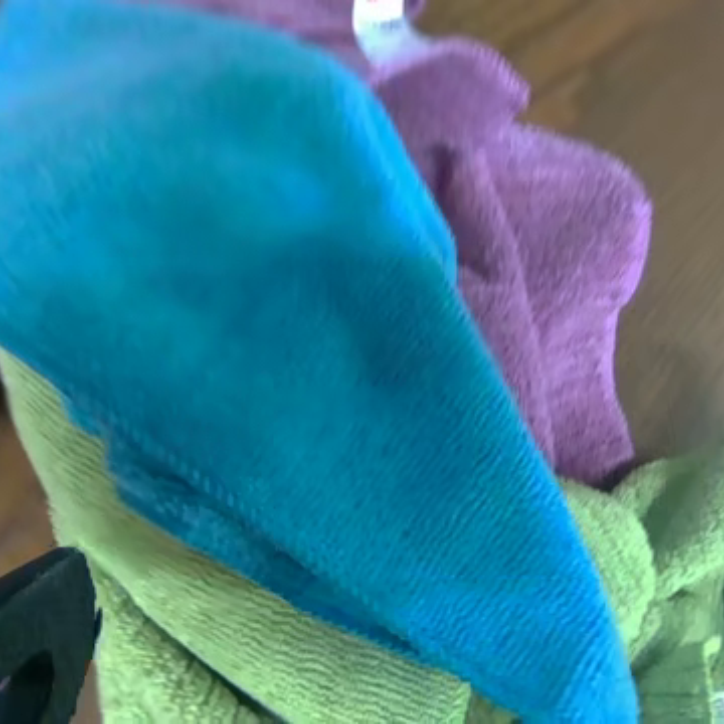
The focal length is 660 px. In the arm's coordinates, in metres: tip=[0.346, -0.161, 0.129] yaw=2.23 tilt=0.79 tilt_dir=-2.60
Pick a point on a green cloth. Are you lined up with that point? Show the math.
Green cloth: at (212, 654)
Where the gripper would land if lowered straight down: (376, 599)
Gap right in the image ≈ -0.038 m
Gap up in the image ≈ -0.013 m
Image right, in the arm's axes = (cos(yaw), sin(yaw)) = (cos(2.23), sin(2.23)) = (-0.612, 0.790)
Image up, in the arm's axes = (-sin(yaw), cos(yaw)) = (-0.790, -0.612)
Move = gap right × image right + gap up × image up = -0.038 × (-0.612, 0.790) + (-0.013) × (-0.790, -0.612) = (0.034, -0.022) m
Target = tip + move = (0.346, -0.161) + (0.034, -0.022) = (0.380, -0.183) m
Length of the move = √(0.034² + (-0.022)²) = 0.040 m
Lined up (within 0.02 m)? 0.040 ≥ 0.02, so no
